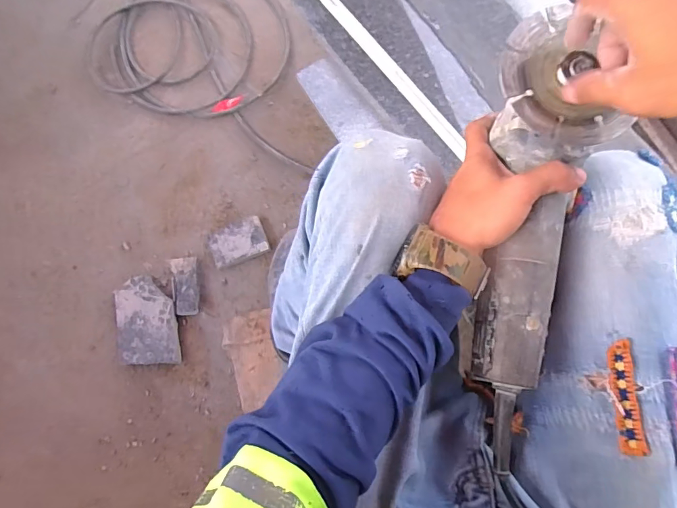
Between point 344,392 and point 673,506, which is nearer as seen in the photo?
point 344,392

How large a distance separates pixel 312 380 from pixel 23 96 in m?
0.997

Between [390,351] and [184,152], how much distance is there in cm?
75.1

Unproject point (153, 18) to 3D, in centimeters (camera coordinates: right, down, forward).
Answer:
(-41.9, -52.9, 95.1)

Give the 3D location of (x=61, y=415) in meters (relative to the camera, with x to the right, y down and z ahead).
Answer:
(-0.535, 0.311, 0.764)

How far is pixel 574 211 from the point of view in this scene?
0.368 metres

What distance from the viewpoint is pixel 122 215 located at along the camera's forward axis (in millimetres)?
872

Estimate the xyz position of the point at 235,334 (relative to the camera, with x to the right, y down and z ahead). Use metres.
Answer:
(-0.205, 0.160, 0.817)

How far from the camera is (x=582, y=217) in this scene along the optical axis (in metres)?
0.365

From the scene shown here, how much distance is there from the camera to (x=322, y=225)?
0.395 meters

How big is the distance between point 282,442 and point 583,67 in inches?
13.30

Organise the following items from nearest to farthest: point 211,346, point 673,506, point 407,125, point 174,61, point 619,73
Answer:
1. point 619,73
2. point 673,506
3. point 407,125
4. point 211,346
5. point 174,61

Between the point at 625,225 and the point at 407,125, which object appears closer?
the point at 625,225

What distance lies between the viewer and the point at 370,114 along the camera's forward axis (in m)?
0.701

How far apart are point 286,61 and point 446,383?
0.820 metres

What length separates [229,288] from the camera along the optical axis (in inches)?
33.58

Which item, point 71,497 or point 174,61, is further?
point 174,61

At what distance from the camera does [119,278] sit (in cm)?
84.3

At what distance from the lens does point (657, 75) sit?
26.0cm

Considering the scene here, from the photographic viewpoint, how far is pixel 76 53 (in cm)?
91.6

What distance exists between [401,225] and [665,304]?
212 millimetres

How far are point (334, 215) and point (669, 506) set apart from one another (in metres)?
0.339

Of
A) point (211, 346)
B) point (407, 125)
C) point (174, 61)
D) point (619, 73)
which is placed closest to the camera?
point (619, 73)
